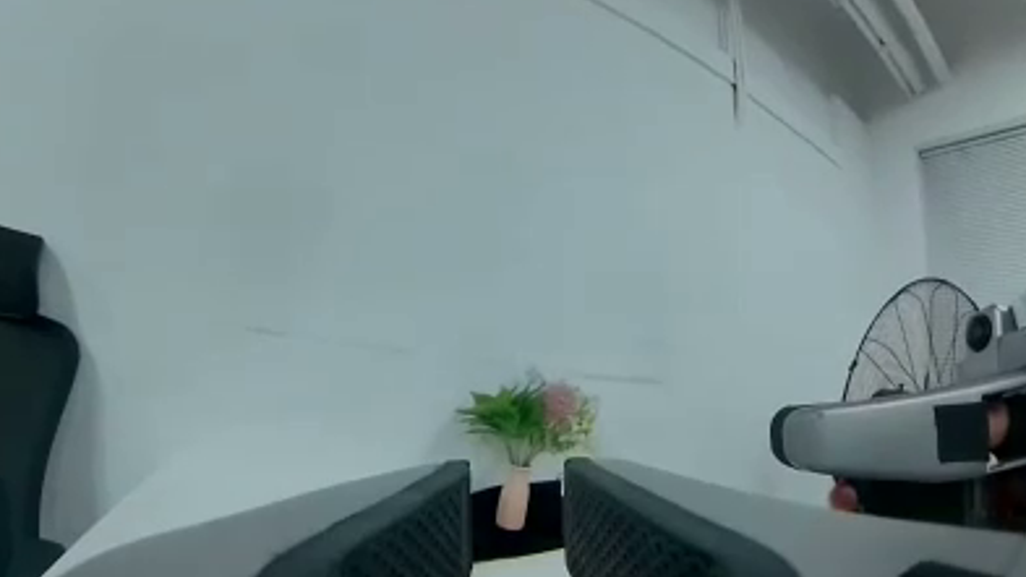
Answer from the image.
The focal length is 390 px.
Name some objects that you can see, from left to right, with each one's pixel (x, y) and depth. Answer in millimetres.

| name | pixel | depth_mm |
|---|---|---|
| pink vase | [513, 502] | 689 |
| green plant | [531, 419] | 712 |

